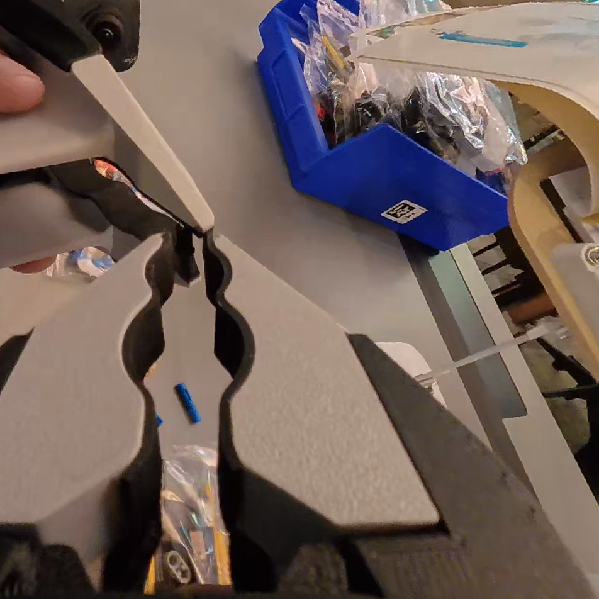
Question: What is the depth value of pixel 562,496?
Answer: It's roughly 57.9cm from the lens.

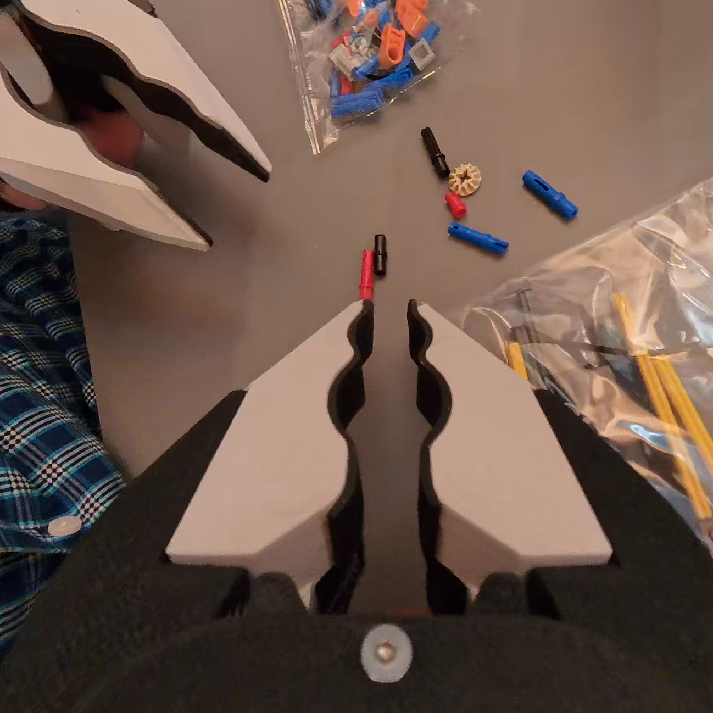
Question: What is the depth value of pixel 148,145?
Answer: It's roughly 25.3cm from the lens.

